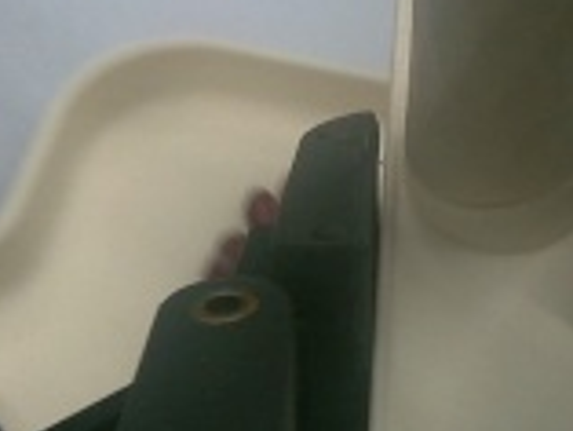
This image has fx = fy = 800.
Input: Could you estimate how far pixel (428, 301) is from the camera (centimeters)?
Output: About 8.4 centimeters
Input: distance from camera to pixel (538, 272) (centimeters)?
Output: About 8.4 centimeters
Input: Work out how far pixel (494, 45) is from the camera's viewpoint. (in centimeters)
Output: About 6.9 centimeters
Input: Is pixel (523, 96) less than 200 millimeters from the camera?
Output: Yes
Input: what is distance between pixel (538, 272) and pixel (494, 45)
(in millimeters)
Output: About 28 millimeters
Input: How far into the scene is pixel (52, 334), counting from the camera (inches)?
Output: About 7.2 inches
